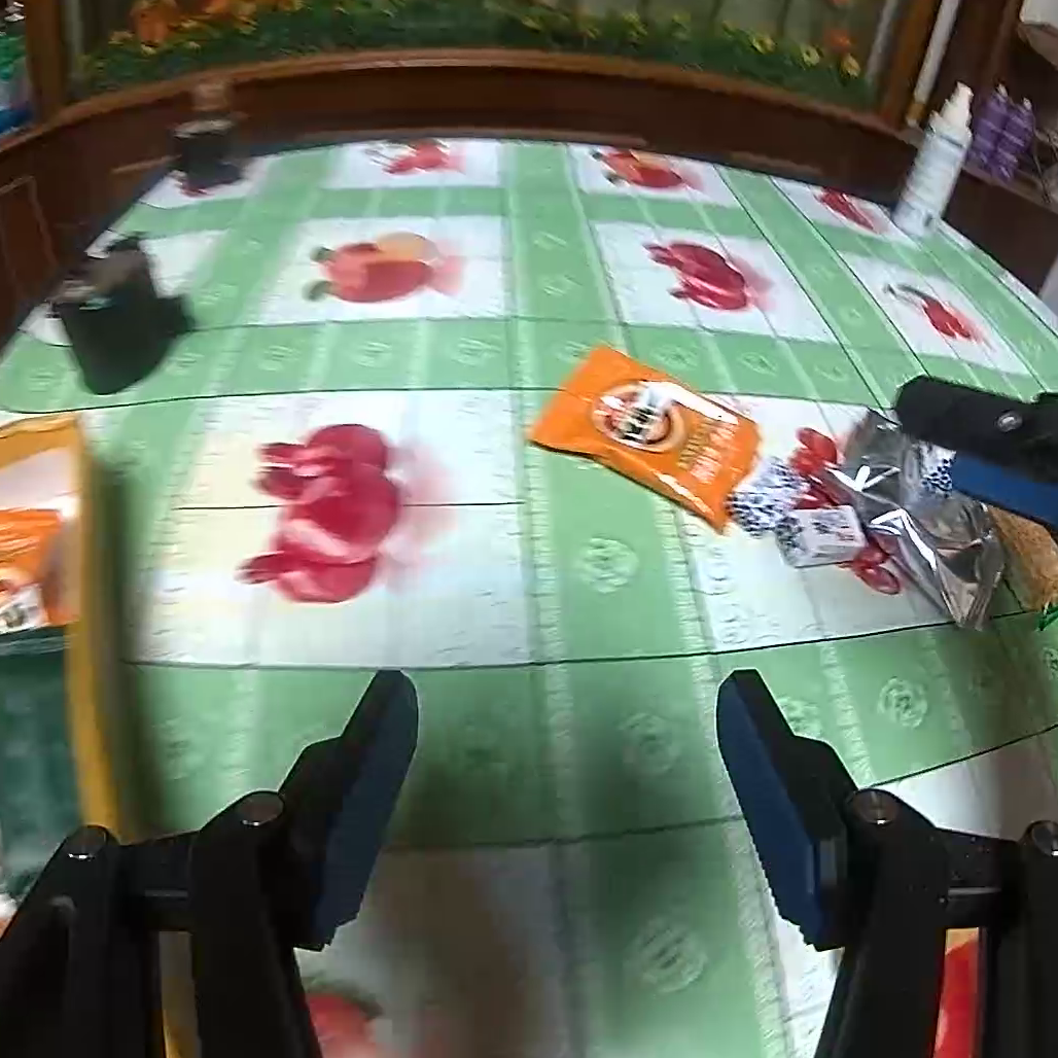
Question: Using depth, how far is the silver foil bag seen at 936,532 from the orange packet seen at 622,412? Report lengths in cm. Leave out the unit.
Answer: 14.8

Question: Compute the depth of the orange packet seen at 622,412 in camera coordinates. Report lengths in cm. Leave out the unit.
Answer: 27.2

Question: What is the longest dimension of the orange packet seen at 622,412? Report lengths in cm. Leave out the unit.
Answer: 8.9

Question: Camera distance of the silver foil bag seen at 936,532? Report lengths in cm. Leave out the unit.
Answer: 23.8

